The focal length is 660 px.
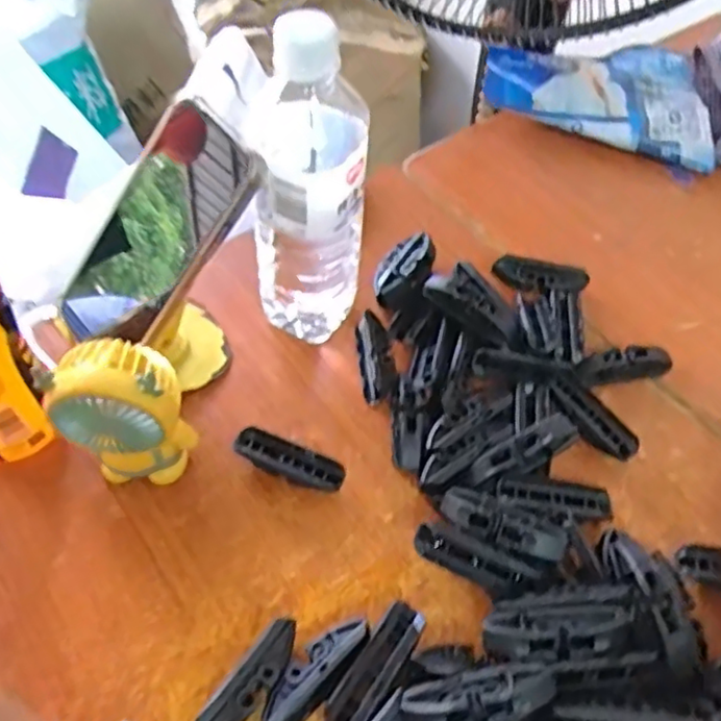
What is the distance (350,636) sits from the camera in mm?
344

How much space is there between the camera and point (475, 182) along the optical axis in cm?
60.4

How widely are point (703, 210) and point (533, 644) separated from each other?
436 mm

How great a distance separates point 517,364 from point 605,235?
18.3 cm

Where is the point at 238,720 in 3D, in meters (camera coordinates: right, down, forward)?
(-0.062, 0.181, 0.326)

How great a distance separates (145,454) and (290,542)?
0.099 meters

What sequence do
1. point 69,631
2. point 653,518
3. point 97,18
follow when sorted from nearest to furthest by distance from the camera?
point 69,631 → point 653,518 → point 97,18

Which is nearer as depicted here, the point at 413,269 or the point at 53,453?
the point at 53,453

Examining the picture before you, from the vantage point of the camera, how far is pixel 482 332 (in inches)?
18.16

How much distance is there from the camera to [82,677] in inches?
13.67

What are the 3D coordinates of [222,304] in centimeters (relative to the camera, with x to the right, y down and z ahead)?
(-10.7, -4.2, 50.9)

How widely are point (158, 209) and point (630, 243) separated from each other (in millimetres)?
380

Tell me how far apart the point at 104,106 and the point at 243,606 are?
82.4 centimetres

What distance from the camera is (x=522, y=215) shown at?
0.577m

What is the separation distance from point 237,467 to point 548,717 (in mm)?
224

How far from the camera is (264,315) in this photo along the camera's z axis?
491 millimetres

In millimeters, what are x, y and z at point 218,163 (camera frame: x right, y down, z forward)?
(-86, -119, 404)

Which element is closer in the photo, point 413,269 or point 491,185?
point 413,269

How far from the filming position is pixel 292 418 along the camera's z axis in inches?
17.84

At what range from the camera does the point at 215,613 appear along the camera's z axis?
1.202 ft

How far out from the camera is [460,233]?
0.564 meters

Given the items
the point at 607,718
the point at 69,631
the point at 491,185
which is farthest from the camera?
the point at 491,185

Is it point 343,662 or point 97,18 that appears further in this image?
point 97,18
